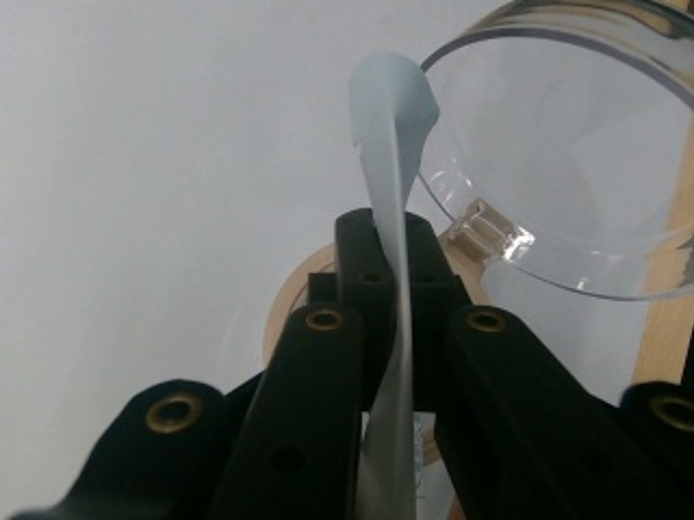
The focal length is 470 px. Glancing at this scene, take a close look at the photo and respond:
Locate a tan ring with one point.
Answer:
(283, 315)

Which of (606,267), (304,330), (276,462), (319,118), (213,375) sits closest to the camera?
(276,462)

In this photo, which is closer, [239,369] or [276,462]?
[276,462]

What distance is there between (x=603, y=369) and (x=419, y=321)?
206mm

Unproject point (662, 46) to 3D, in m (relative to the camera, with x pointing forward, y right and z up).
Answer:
(0.080, 0.054, 0.037)

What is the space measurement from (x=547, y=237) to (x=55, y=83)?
28.3 centimetres

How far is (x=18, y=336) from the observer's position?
252 mm

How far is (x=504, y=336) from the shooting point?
75 millimetres

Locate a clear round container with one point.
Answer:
[590,139]

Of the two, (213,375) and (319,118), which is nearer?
(213,375)

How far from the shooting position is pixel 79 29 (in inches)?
10.95

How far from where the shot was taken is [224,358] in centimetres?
24.9

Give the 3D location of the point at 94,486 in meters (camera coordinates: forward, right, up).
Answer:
(0.051, -0.027, -0.025)

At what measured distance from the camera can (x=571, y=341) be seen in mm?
249

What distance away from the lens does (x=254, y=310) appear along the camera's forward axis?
25.3 centimetres

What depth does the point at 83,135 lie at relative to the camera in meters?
0.27

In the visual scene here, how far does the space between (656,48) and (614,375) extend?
0.21 metres

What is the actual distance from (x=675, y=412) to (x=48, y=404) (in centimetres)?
27.8

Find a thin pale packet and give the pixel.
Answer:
[387, 139]

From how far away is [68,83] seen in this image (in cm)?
27.3
